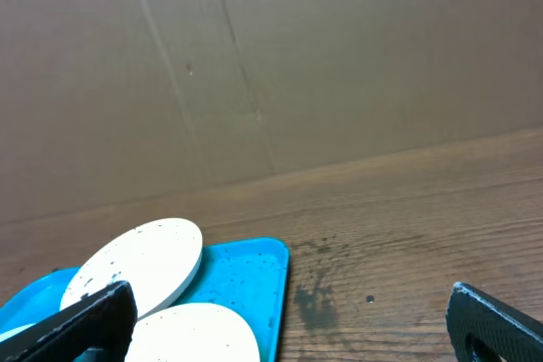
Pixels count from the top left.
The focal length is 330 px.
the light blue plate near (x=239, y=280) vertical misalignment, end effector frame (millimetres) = 197 down
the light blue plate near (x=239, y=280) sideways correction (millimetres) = 61 left
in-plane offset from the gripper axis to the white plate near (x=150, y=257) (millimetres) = 200 left, 222 down
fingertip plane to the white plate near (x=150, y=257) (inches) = 12
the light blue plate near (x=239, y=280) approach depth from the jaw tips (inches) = 9
